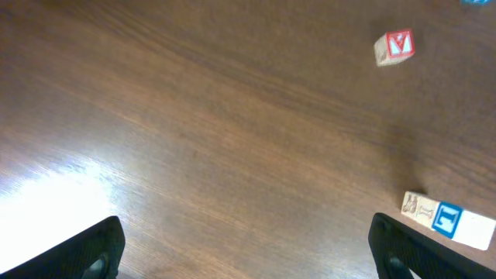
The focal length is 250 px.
Give the horizontal offset in the image from the fingertips to the blue-sided block at (x=448, y=215). Give it in inches. -> right 7.7 inches
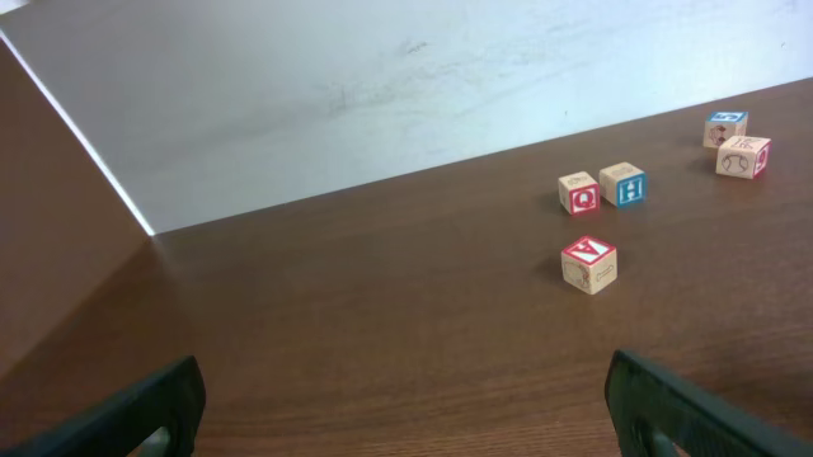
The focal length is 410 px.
Give the horizontal offset in the image from the fingertips to the pale tan block at (x=743, y=152). Give it in inches. -> right 12.5 inches
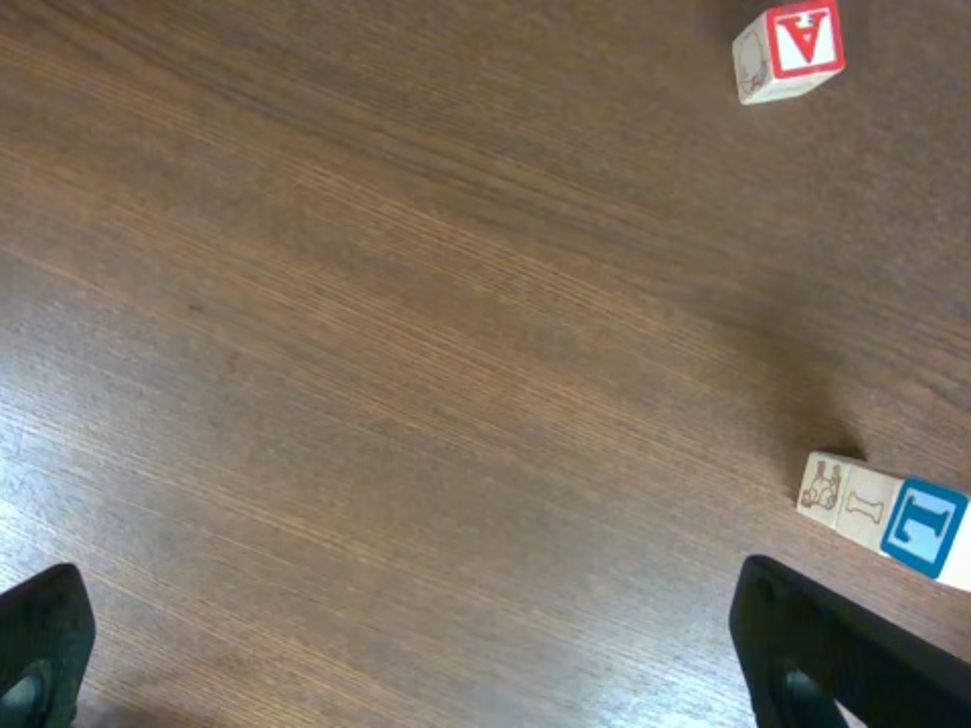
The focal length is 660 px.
Give the horizontal offset in the image from the fingertips to the blue-sided block. Give it in inches. -> right 7.2 inches
